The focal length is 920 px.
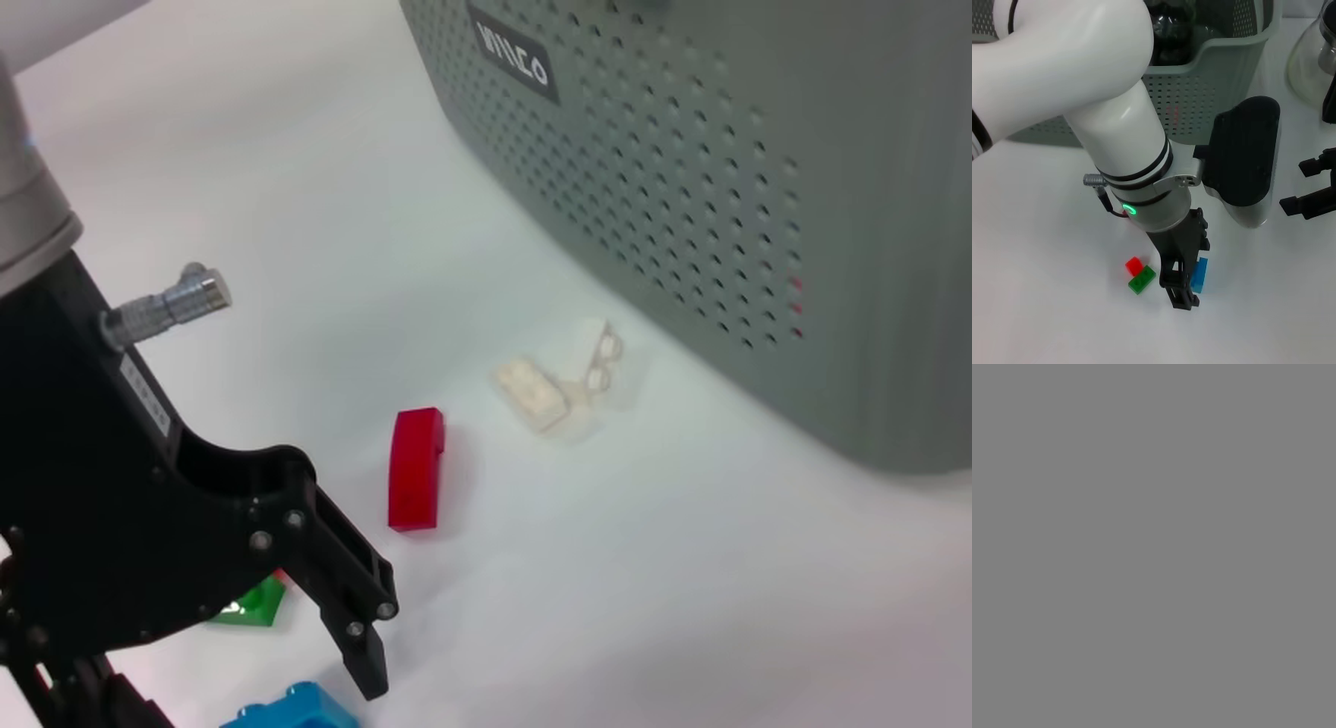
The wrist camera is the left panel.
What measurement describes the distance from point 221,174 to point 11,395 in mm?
343

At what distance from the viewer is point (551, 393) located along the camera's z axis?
33.6 cm

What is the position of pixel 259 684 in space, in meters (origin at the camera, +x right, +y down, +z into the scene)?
(-0.078, 0.105, 0.307)

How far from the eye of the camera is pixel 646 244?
0.983ft

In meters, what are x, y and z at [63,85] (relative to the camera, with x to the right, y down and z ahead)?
(-0.294, -0.194, 0.635)

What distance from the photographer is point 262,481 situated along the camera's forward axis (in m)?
0.23

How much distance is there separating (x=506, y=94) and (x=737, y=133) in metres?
0.13

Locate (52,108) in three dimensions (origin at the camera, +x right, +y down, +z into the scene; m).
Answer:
(-0.295, -0.174, 0.618)

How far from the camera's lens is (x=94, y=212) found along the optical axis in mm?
521

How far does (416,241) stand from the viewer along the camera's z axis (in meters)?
0.42

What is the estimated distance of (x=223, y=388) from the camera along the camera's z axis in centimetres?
40.0

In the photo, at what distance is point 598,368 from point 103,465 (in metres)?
0.19

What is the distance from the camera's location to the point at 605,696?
27.2cm

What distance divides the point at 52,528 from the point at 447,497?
5.98 inches

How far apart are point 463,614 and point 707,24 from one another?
19.2cm

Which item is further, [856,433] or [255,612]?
[255,612]

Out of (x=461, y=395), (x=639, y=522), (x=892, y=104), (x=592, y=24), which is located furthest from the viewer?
(x=461, y=395)

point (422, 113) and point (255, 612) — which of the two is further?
point (422, 113)

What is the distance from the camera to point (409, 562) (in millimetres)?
319

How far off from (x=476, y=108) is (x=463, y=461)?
14.9cm

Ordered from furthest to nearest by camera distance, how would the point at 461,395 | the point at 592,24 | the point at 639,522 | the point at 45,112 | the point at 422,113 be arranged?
the point at 45,112 > the point at 422,113 > the point at 461,395 > the point at 639,522 > the point at 592,24

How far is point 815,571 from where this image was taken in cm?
27.7

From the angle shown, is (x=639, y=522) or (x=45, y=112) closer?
(x=639, y=522)
